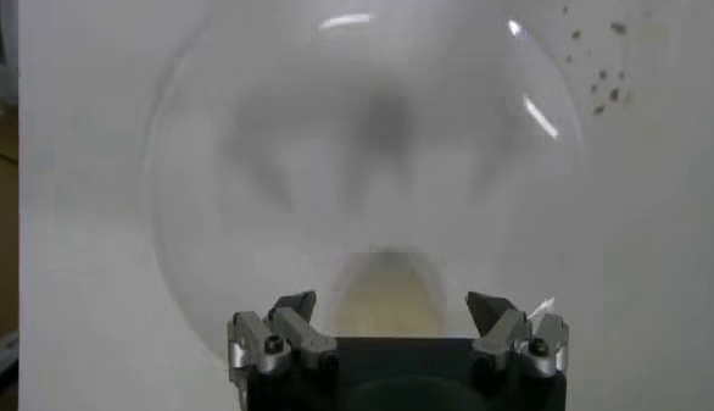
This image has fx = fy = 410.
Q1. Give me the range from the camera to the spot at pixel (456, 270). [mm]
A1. 317mm or so.

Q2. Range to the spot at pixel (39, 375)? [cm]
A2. The camera is 28.6cm from the spot at pixel (39, 375).

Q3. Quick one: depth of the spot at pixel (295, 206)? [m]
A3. Maybe 0.298m.

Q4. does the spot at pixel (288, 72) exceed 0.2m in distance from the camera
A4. yes

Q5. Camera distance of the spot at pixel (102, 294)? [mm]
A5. Somewhere near 288mm.

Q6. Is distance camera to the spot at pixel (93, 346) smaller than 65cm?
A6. yes

